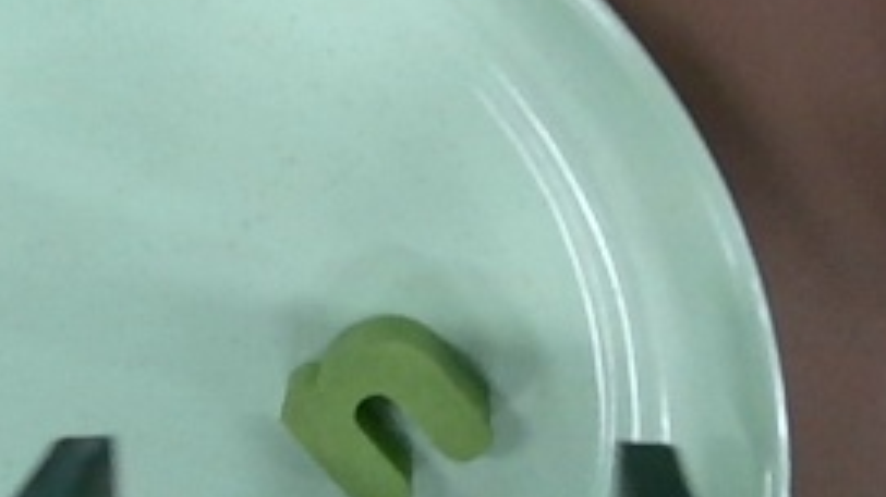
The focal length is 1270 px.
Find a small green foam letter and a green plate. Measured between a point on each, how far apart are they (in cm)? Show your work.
Small green foam letter: at (390, 364), depth ≈ 17.3 cm
Green plate: at (63, 37), depth ≈ 17.3 cm
Gap across the image ≈ 6.3 cm
Depth gap = 17.3 - 17.3 = 0.0 cm
Total distance = √(gap across the image² + depth gap²) = √(6.3² + 0.0²) = 6.3 cm
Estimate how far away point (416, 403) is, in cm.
17.4
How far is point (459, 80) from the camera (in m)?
0.170
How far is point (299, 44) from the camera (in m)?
0.171
